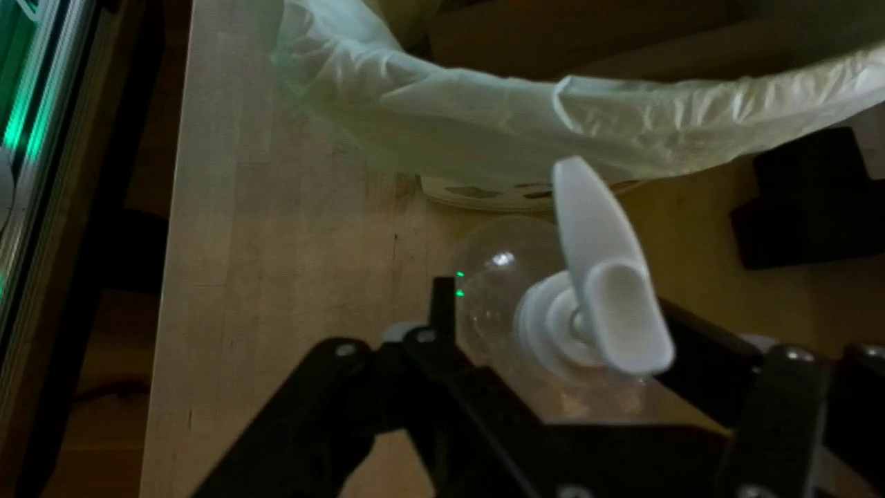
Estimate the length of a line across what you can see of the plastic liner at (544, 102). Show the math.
Actual size: about 19.6 cm
Edge pixels: (291, 83), (829, 125)
Size in the image = sqrt((829 - 291)^2 + (125 - 83)^2) = 540 px
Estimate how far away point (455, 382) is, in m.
0.097
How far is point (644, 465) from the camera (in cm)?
8.5
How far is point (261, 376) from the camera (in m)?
0.346
